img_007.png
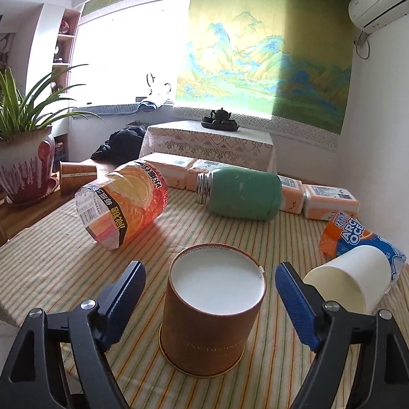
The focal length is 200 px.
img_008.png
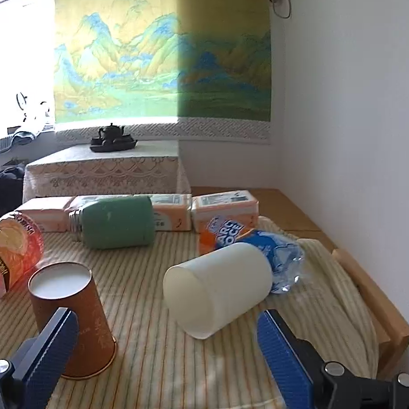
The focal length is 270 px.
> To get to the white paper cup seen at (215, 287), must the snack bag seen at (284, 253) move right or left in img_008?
left
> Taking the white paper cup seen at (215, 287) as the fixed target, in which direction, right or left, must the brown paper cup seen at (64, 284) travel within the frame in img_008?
right
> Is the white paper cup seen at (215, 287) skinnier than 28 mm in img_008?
no
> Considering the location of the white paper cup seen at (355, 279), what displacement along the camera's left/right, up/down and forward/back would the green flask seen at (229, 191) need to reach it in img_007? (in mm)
right by 84 mm, down by 78 mm, back by 157 mm
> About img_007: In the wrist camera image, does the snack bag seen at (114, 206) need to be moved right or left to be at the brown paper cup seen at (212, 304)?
right
